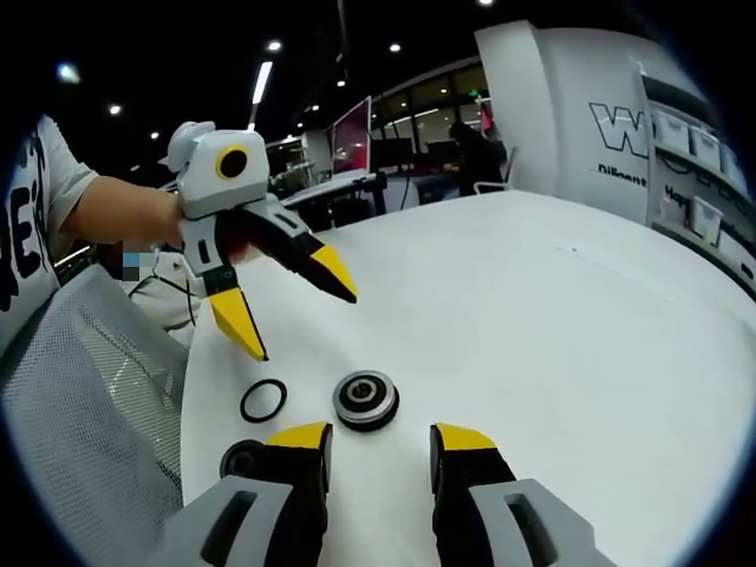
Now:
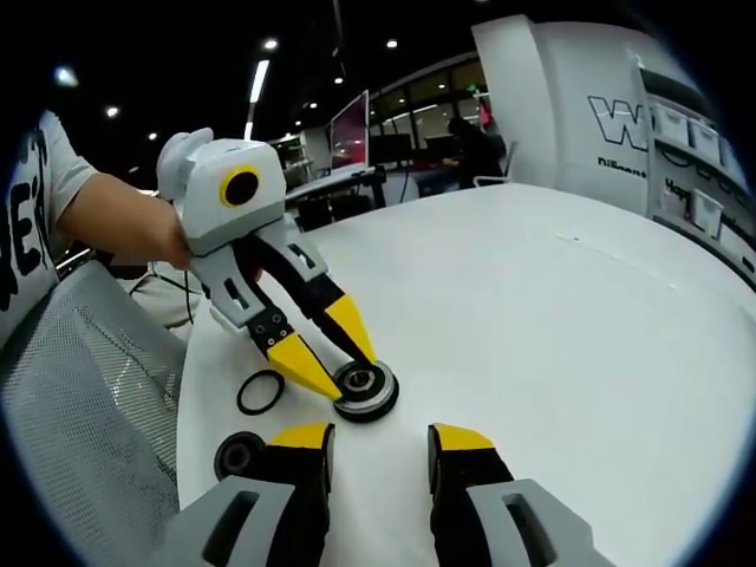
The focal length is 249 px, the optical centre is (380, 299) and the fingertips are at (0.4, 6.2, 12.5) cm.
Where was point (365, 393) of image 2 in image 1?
[367, 404]
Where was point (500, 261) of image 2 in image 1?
[499, 272]
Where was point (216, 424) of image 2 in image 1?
[220, 430]
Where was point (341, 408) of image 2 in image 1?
[343, 416]
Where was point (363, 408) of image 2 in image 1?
[365, 418]
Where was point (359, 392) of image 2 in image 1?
[361, 403]
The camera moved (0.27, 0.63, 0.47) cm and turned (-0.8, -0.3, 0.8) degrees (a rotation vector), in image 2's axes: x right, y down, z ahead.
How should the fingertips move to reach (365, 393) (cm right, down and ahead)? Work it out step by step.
Same point in image 1: (367, 404)
Lens distortion: small
Corrected for the turn = (367, 404) rotated by (0.8, 0.3, -0.8) degrees = (370, 400)
Shift in y = 400 - 393 = 7 px, too small to triangulate
Depth: about 14.2 cm
Right of the camera: about -0.9 cm
Down from the camera: about 5.7 cm
Offset = (right, down, depth) - fingertips = (-0.9, 5.7, 14.2) - (0.4, 6.2, 12.5) = (-1.3, -0.5, 1.7) cm
Is that point where the fingertips would close? no
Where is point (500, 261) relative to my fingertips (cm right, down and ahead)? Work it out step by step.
Same point in image 1: (499, 272)
Lens distortion: small
Corrected for the turn = (499, 272) rotated by (0.8, 0.3, -0.8) degrees = (500, 267)
Shift in y = 267 - 261 = 6 px, too small to triangulate
Depth: about 29.5 cm
Right of the camera: about 15.5 cm
Down from the camera: about -4.9 cm
Offset = (right, down, depth) - fingertips = (15.5, -4.9, 29.5) - (0.4, 6.2, 12.5) = (15.1, -11.1, 17.0) cm
Is that point where the fingertips would close? no
